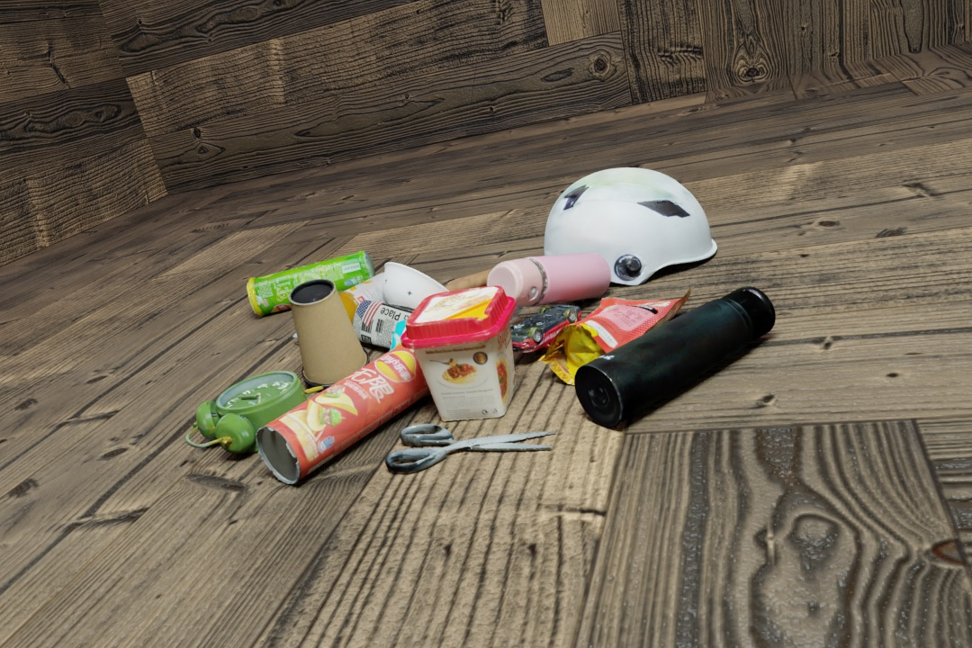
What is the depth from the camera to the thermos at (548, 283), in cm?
110.4
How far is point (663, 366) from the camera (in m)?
0.85
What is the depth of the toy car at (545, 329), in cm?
103.6
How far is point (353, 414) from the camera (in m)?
0.89
